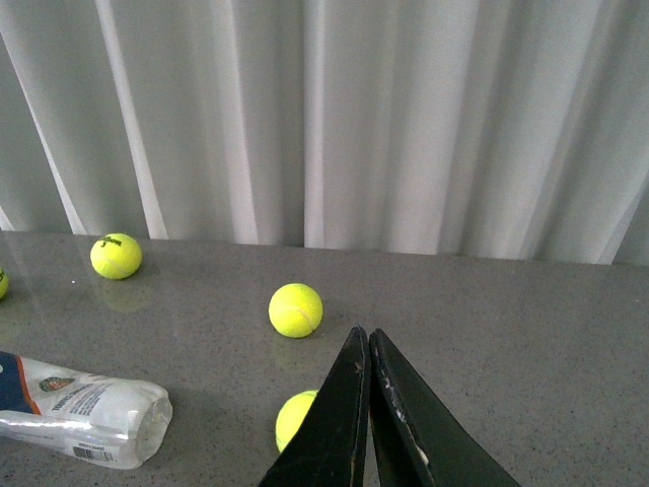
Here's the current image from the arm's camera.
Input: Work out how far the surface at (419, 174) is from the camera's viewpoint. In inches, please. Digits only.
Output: 25.1
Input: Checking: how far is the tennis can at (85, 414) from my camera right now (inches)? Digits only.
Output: 13.1
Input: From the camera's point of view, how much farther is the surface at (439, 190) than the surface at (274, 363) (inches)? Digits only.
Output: 6.4
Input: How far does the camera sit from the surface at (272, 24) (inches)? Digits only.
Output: 21.2
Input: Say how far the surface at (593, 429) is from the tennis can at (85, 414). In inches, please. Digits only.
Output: 19.1
